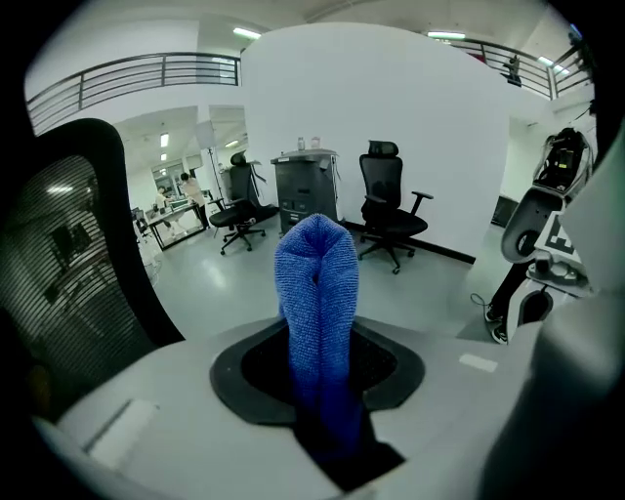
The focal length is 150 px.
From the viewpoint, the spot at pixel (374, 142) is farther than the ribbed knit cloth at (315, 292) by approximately 1.14 m.
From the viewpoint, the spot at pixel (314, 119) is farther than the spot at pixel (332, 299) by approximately 1.49 m.
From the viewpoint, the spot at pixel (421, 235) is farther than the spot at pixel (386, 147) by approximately 0.30 m.
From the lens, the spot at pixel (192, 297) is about 1.17 m away.
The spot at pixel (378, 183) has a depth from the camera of 1.34 m.
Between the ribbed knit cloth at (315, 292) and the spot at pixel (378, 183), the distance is 1.55 m.
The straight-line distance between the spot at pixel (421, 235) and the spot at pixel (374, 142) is 1.18 m.
